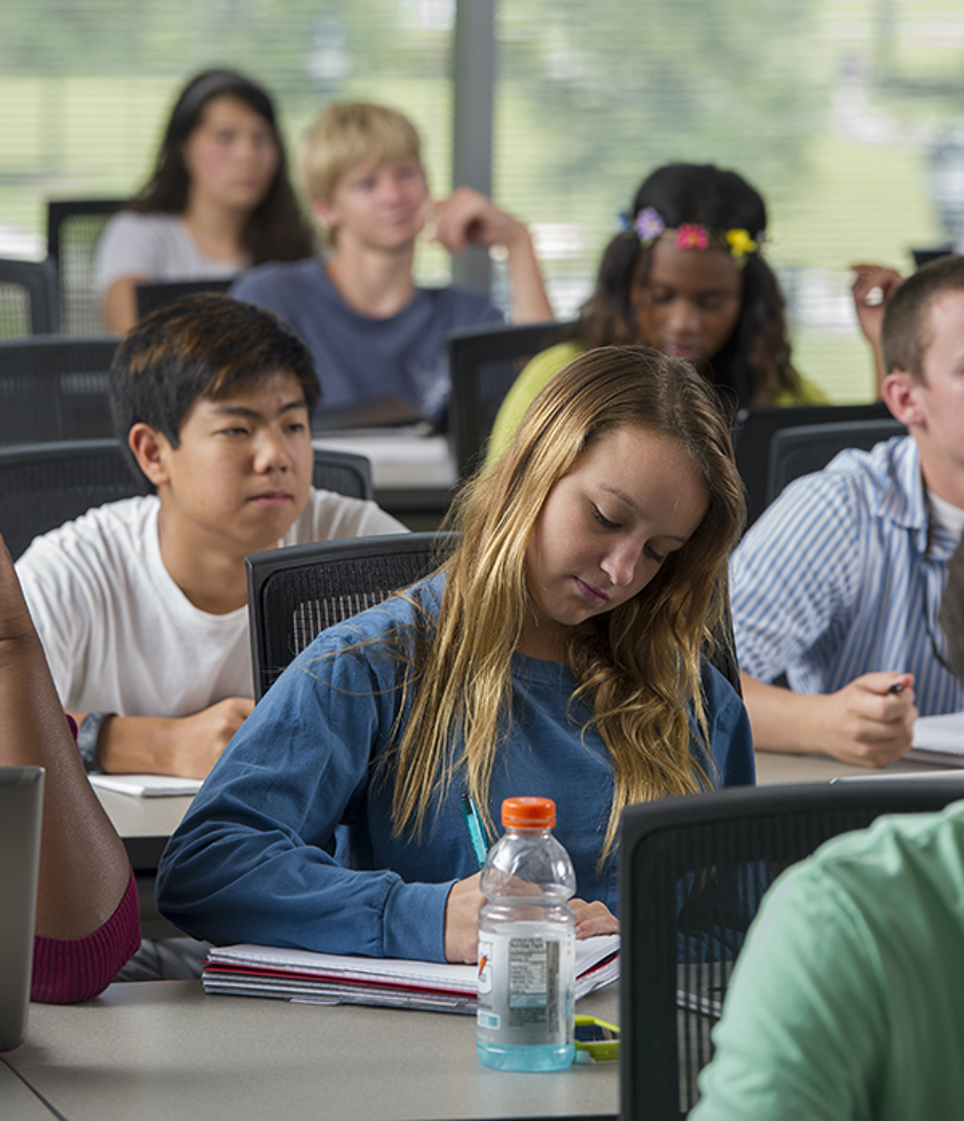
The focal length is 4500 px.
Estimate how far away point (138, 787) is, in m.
4.027
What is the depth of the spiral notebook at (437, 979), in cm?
347.5
